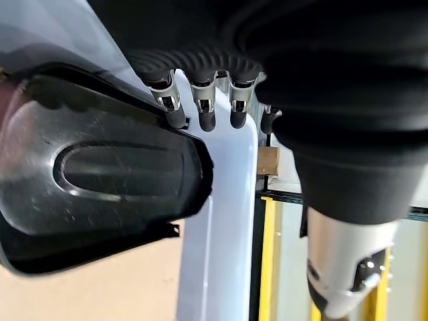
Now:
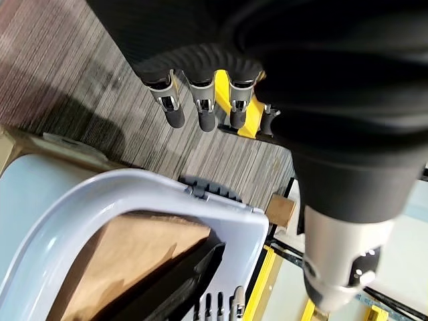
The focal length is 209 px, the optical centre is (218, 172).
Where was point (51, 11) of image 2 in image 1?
out of view
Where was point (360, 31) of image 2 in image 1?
on the gripper
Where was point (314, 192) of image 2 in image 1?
on the gripper
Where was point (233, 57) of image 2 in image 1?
on the gripper
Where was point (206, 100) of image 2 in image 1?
on the gripper
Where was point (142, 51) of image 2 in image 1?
on the gripper
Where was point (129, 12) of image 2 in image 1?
on the gripper
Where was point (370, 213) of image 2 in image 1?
on the gripper
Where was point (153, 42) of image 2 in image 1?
on the gripper
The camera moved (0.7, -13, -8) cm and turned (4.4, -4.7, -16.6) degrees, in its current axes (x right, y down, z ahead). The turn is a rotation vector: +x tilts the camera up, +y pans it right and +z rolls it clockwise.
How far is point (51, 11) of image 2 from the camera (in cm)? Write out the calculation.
Same point in image 1: out of view, so can't triangulate
Depth by eye: about 41.1 cm
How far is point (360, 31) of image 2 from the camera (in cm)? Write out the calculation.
Same point in image 1: it moves with the camera, so can't triangulate
Depth by eye: about 4.1 cm
